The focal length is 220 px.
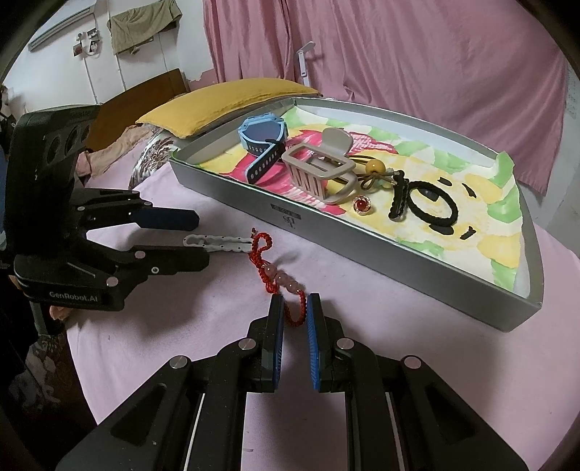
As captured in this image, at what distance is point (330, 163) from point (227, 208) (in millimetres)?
98

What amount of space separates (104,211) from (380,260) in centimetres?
20.3

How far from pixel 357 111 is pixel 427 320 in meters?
0.304

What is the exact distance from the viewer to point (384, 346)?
0.106 metres

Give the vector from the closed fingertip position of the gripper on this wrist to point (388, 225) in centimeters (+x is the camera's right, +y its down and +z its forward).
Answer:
(7.1, -5.1, 2.5)

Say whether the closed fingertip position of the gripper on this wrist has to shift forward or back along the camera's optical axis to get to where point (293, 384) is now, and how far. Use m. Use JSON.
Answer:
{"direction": "back", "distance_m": 0.030}

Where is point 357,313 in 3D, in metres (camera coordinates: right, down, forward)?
(0.039, 0.040, 0.121)

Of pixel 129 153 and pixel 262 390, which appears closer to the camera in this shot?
pixel 262 390

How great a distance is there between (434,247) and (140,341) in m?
0.217

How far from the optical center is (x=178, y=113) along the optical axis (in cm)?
50.2

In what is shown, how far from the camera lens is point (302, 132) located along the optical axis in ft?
0.916

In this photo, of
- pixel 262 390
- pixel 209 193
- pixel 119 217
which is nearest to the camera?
pixel 262 390

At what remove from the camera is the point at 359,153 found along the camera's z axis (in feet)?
0.753

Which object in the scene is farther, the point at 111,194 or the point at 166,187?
the point at 166,187

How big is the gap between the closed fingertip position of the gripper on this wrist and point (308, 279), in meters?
0.020

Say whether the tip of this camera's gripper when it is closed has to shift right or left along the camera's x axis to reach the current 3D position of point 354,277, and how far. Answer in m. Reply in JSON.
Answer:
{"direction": "right", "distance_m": 0.039}

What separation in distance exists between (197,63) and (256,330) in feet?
8.510

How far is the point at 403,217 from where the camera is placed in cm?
15.9

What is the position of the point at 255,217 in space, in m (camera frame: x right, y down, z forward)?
(-0.030, -0.022, 0.180)

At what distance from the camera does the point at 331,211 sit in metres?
0.168

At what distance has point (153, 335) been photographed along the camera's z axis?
12.0 centimetres

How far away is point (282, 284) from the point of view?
0.138m

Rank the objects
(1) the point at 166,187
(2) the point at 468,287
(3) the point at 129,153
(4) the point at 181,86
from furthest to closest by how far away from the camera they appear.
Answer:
1. (4) the point at 181,86
2. (3) the point at 129,153
3. (1) the point at 166,187
4. (2) the point at 468,287

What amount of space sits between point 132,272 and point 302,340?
0.103 m

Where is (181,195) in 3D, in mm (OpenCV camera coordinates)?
(-120, -54, 219)

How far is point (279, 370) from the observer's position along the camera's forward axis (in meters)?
0.077

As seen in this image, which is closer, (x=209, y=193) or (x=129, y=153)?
(x=209, y=193)
